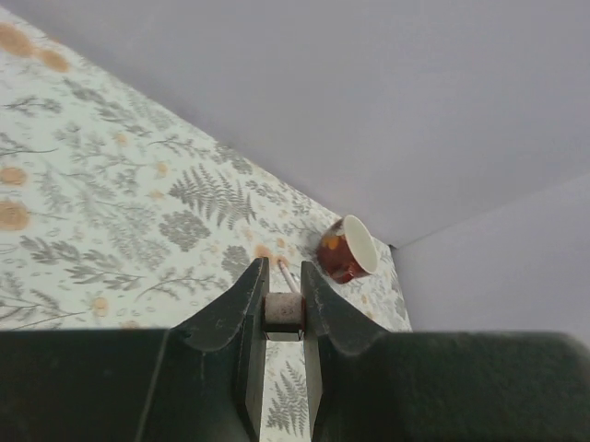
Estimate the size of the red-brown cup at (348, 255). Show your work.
Physical size ≈ 9.9 cm
Opposite edges: (331, 226), (361, 276)
Size in the image = √((361 - 331)² + (276 - 226)²) = 58 px
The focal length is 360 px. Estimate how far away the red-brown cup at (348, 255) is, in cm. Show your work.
Distance from the camera = focal length × physical size / size in the image = 360 × 9.9 / 58 = 61.4 cm
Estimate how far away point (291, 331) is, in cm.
11.3
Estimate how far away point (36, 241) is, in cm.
30.7
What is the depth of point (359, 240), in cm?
64.2
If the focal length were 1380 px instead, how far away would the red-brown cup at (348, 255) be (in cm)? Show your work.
Distance from the camera = focal length × physical size / size in the image = 1380 × 9.9 / 58 = 235.6 cm
